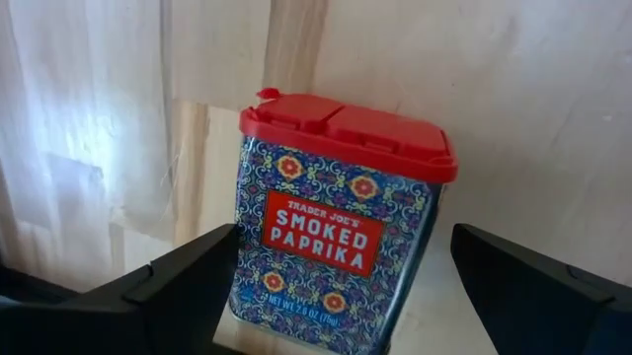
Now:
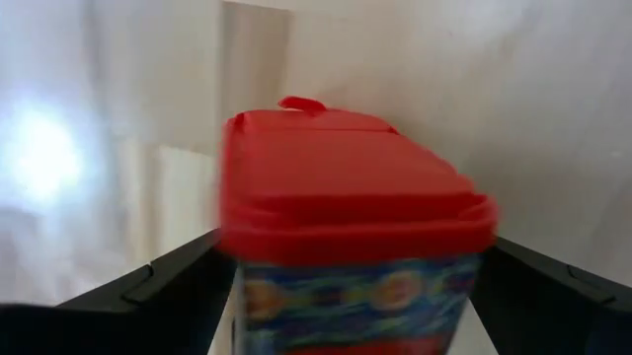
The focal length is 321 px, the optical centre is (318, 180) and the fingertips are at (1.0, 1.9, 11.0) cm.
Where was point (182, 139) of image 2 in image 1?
[228, 99]
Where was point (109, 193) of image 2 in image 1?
[163, 149]
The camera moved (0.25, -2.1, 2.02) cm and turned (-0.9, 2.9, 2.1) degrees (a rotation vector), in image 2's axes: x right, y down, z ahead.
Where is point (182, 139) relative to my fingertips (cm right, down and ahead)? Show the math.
Match in image 1: (228, 99)
Lens distortion: small
With the camera's turn undone = (228, 99) rotated by (0.9, -2.9, -2.1) degrees = (207, 96)
Parallax in y = 96 − 139 = -43 px
Pixels from centre = 96 − 180 = -84 px
Depth = (focal length × move down − pixels from centre × move ahead) / parallax = (321 × (-2.1) − (-84) × 2.02) / (-43) = (-674.1 − (-169.68)) / (-43) = -504.42 / (-43) = 11.7 cm
Right of the camera = (x − centre x) × depth / focal length = (182 − 318) × 11.7 / 321 = -5.0 cm
Down from the camera = (y − centre y) × depth / focal length = (139 − 180) × 11.7 / 321 = -1.5 cm
Offset = (right, down, depth) − fingertips = (-5.0, -1.5, 11.7) − (1.0, 1.9, 11.0) = (-6.0, -3.4, 0.7) cm
Is that point where the fingertips would close? no
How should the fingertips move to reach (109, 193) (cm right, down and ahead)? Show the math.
Match in image 1: (163, 149)
Lens distortion: small
With the camera's turn undone = (163, 149) rotated by (0.9, -2.9, -2.1) degrees = (141, 149)
Parallax in y = 149 − 193 = -44 px
Pixels from centre = 149 − 180 = -31 px
Depth = (focal length × move down − pixels from centre × move ahead) / parallax = (321 × (-2.1) − (-31) × 2.02) / (-44) = (-674.1 − (-62.62)) / (-44) = -611.48 / (-44) = 13.9 cm
Right of the camera ≈ -9.2 cm
Down from the camera ≈ 0.6 cm
Offset = (right, down, depth) − fingertips = (-9.2, 0.6, 13.9) − (1.0, 1.9, 11.0) = (-10.2, -1.3, 2.9) cm
Is that point where the fingertips would close? no
